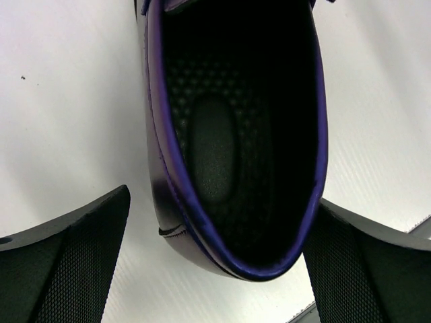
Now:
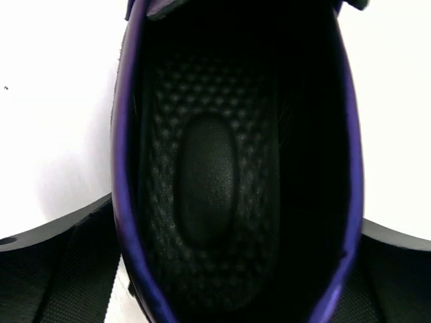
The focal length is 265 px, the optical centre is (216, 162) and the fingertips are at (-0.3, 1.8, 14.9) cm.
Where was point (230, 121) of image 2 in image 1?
[229, 99]
